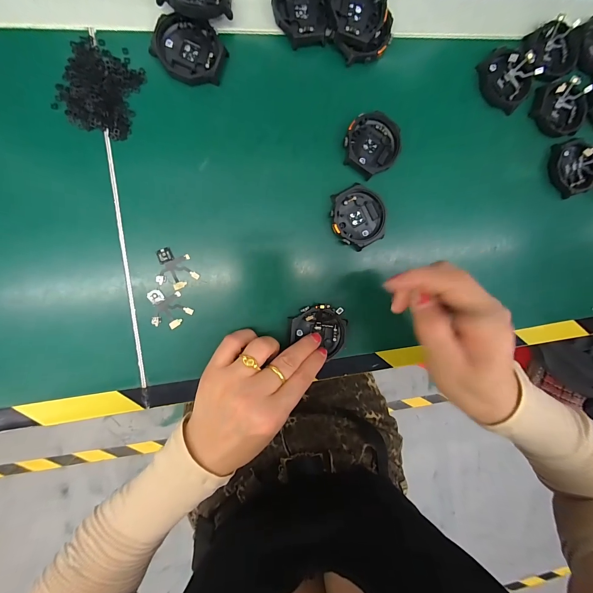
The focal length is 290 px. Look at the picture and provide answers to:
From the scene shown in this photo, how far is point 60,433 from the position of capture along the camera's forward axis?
92.7 cm

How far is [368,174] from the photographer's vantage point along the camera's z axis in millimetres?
254

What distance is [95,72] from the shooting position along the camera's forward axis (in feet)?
0.701

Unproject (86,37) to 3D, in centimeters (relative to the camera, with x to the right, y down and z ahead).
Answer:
(-16.1, -19.9, 21.7)

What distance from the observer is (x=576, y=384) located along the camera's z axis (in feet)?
1.974

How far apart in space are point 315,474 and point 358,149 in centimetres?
36.4

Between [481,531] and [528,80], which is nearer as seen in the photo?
[528,80]

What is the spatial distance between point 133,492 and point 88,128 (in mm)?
292

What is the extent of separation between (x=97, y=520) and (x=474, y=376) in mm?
317

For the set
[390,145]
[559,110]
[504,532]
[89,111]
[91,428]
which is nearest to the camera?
[89,111]

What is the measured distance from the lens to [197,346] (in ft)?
0.805

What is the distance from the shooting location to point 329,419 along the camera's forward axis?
0.407 metres

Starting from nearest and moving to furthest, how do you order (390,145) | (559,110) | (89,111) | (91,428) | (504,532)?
(89,111)
(390,145)
(559,110)
(91,428)
(504,532)

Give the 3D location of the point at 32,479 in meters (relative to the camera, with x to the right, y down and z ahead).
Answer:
(-0.907, 0.628, 0.991)

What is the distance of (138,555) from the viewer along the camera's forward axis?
24.0cm

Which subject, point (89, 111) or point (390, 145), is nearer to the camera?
point (89, 111)

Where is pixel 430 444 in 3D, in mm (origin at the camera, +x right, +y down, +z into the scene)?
(559, 617, 1212)

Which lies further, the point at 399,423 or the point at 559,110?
the point at 399,423

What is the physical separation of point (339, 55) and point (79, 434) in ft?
3.933

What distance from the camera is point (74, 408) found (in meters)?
0.245

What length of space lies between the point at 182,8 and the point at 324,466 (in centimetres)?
47.1

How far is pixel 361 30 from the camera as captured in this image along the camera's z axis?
0.239m

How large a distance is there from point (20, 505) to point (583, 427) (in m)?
1.564
